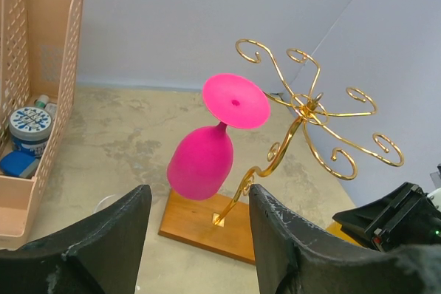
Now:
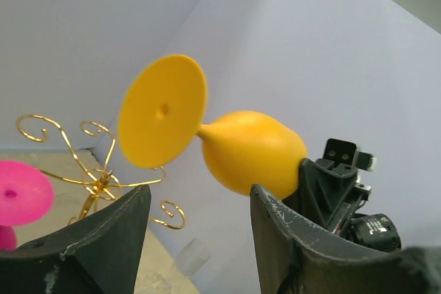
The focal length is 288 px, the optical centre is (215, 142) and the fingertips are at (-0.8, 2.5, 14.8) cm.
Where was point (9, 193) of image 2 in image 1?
[234, 102]
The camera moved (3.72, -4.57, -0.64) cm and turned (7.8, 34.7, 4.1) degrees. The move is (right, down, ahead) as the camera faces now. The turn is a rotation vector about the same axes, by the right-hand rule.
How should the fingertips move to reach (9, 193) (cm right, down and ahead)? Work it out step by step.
Same point in image 1: (234, 102)
Lens distortion: small
Without the rotation = (234, 102) rotated by (-7.8, -34.7, -4.1) degrees = (41, 145)
Parallax in y = 145 - 193 = -48 px
Pixels from centre = 145 - 142 = 3 px
Depth = (focal length * move down - pixels from centre * move ahead) / parallax = (288 * (-4.57) - 3 * (-0.64)) / (-48) = (-1316.16 - (-1.92)) / (-48) = -1314.24 / (-48) = 27.4 cm
Right of the camera ≈ -19.9 cm
Down from the camera ≈ 5.0 cm
From the fingertips = (right, down, depth) - fingertips = (-19.9, 5.0, 27.4) - (-0.8, 2.5, 14.8) = (-19.1, 2.5, 12.6) cm
Would closing now pinch that exact spot? no
